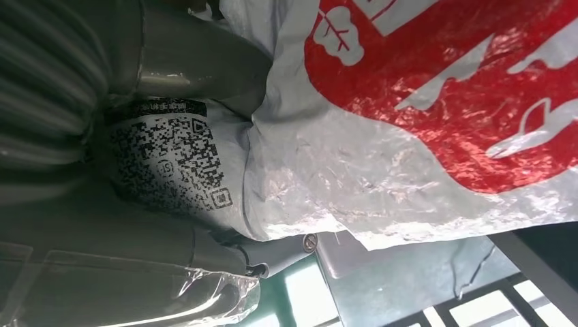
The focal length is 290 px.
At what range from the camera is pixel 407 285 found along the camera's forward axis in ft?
1.451

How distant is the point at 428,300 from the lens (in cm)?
51.1

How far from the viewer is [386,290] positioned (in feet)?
1.425

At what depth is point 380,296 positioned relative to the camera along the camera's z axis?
44.5 cm

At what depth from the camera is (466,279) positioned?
1.611ft

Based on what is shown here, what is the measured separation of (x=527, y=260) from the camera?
242 mm

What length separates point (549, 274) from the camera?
22.6 centimetres
